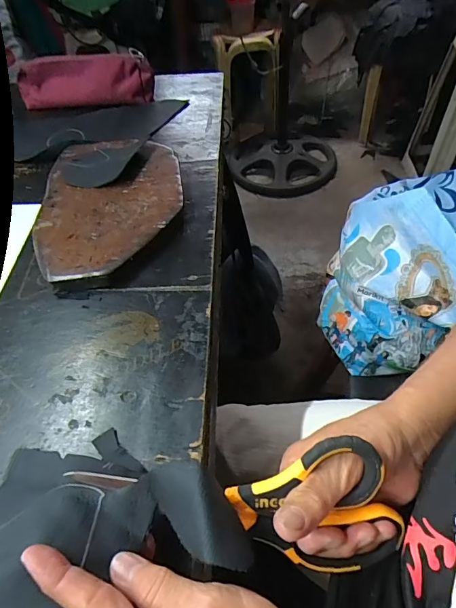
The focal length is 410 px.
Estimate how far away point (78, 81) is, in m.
0.684
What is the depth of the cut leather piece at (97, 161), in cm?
55.7
